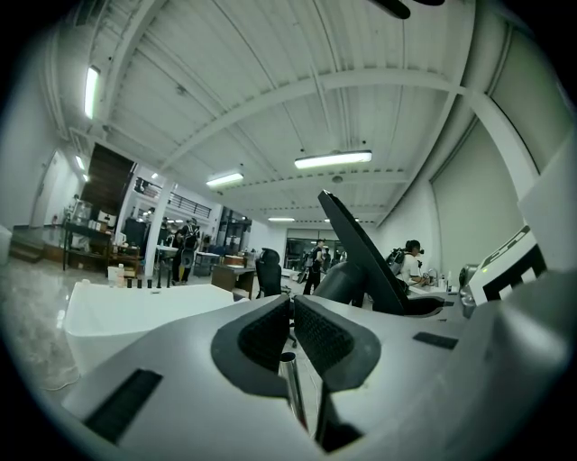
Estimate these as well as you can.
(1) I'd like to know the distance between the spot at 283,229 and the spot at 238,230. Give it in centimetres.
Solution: Estimated: 166.7cm.
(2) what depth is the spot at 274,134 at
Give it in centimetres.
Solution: 190.4cm or so.
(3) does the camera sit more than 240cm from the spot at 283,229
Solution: yes
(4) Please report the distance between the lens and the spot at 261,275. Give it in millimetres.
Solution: It's 1578mm away.
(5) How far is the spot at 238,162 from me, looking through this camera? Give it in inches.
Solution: Somewhere near 106.4in.
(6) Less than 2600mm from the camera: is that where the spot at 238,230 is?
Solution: no
